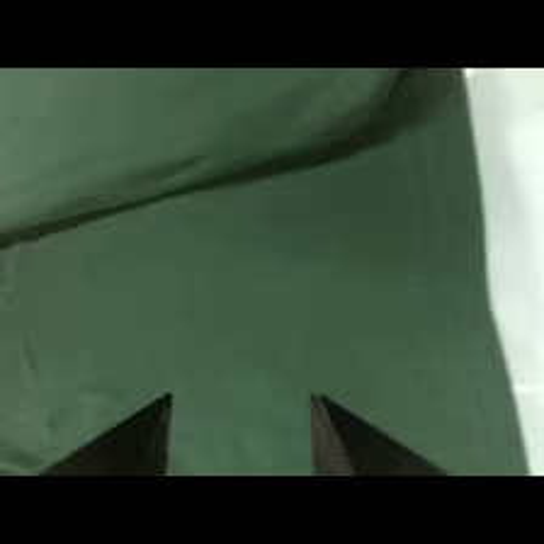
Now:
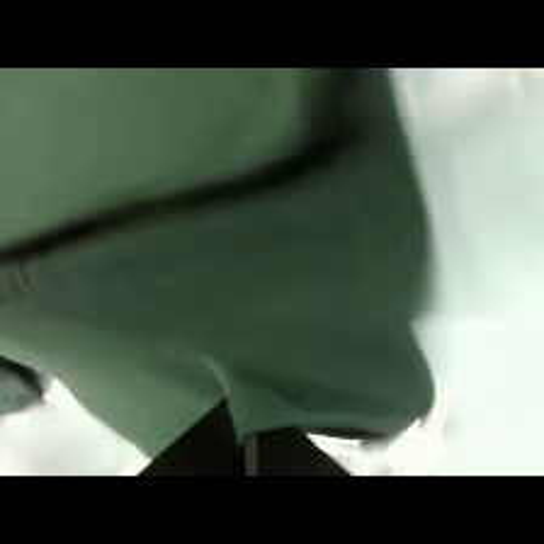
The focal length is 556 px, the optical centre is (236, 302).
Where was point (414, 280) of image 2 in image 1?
[458, 208]
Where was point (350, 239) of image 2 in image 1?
[391, 170]
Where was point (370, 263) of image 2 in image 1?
[410, 195]
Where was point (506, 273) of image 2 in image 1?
out of view
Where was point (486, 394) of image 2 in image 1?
[529, 327]
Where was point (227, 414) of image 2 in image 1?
on the gripper
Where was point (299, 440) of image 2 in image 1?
on the gripper
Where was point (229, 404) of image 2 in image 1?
on the gripper
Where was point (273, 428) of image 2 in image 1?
on the gripper
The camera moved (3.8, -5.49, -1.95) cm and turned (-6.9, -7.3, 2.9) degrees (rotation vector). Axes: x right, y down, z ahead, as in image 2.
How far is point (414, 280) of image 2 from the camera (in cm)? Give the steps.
Match in image 1: (458, 208)
Lens distortion: small
With the camera's turn undone = (458, 208) rotated by (6.9, 7.3, -2.9) degrees = (546, 115)
Disparity in y = 115 - 280 = -165 px
Pixels from centre = 115 - 302 = -187 px
Depth = (focal length · move down - pixels from centre · move ahead) / disparity = (556 · (-5.49) - (-187) · (-1.95)) / (-165) = (-3052.44 - 364.65) / (-165) = -3417.09 / (-165) = 20.7 cm
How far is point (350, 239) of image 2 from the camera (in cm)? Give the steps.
Match in image 1: (391, 170)
Lens distortion: small
With the camera's turn undone = (391, 170) rotated by (6.9, 7.3, -2.9) degrees = (469, 78)
Disparity in y = 78 - 239 = -161 px
Pixels from centre = 78 - 302 = -224 px
Depth = (focal length · move down - pixels from centre · move ahead) / disparity = (556 · (-5.49) - (-224) · (-1.95)) / (-161) = (-3052.44 - 436.8) / (-161) = -3489.24 / (-161) = 21.7 cm
